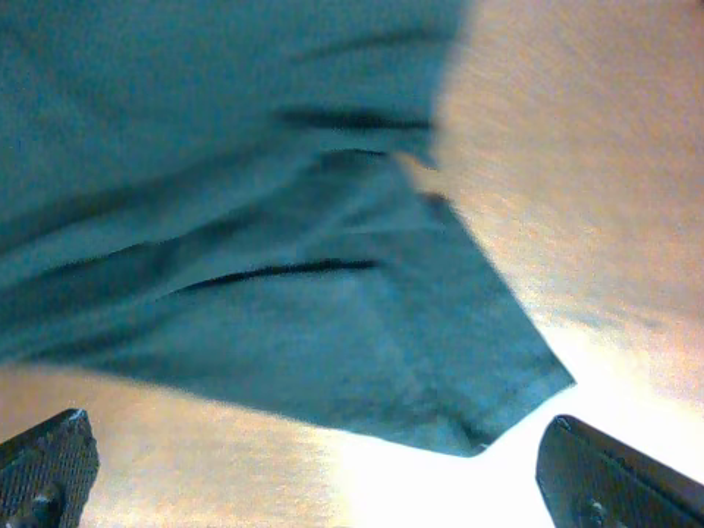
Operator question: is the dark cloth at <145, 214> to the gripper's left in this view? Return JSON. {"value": true}
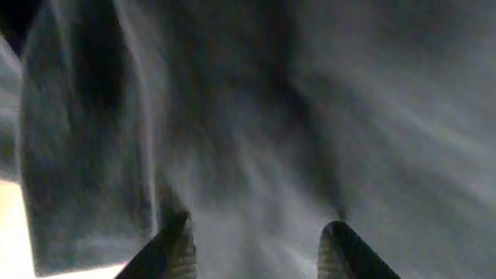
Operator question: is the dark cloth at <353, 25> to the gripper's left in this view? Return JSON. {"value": false}
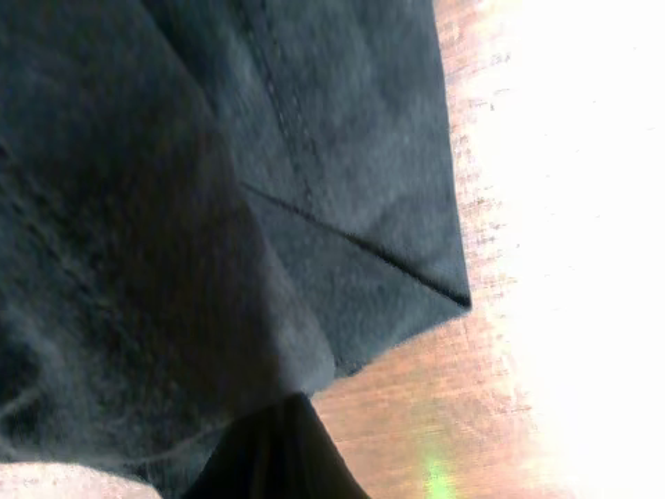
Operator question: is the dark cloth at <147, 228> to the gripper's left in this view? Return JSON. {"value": true}
